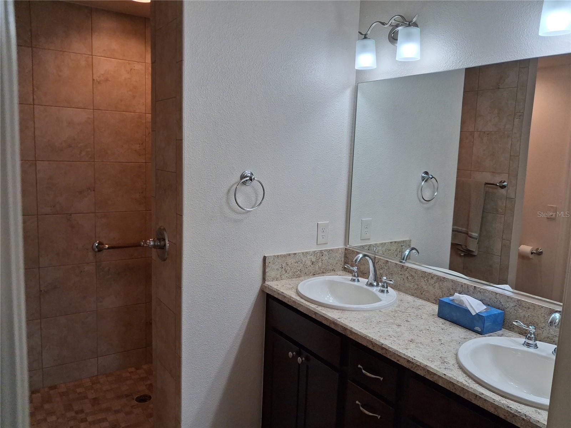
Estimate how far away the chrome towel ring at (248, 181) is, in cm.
212.3
